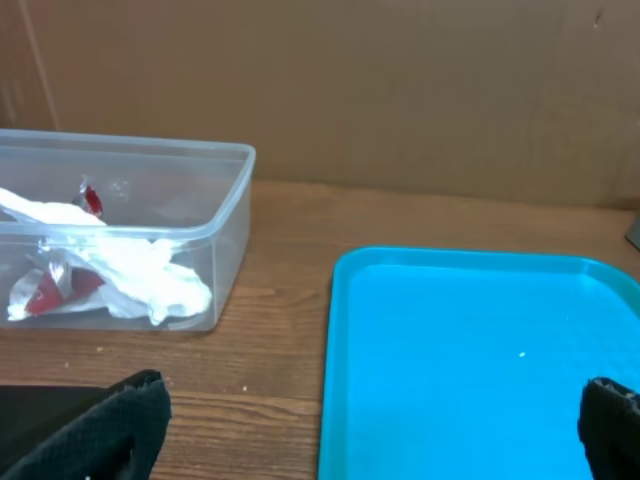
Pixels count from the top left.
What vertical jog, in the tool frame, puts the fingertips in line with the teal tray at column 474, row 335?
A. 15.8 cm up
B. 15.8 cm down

B

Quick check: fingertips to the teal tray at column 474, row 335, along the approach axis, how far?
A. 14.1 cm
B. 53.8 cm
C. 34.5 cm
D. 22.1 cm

D

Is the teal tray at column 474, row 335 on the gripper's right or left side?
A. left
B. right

B

